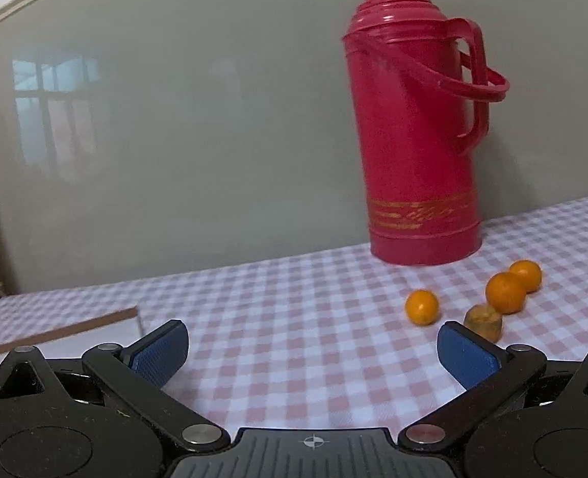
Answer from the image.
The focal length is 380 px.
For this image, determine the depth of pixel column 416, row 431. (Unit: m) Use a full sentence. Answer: From where the picture was taken, pixel column 416, row 431 is about 0.061 metres away.
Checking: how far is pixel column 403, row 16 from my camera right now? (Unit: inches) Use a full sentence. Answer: The distance from the camera to pixel column 403, row 16 is 14.3 inches.
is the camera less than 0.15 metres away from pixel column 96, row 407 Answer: Yes.
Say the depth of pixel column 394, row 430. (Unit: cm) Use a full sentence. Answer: Pixel column 394, row 430 has a depth from the camera of 21.4 centimetres.
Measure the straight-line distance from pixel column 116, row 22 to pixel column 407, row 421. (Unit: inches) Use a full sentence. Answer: Pixel column 116, row 22 and pixel column 407, row 421 sit about 25.7 inches from each other.
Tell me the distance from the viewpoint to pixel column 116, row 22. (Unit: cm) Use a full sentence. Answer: Pixel column 116, row 22 sits 49.5 centimetres from the camera.
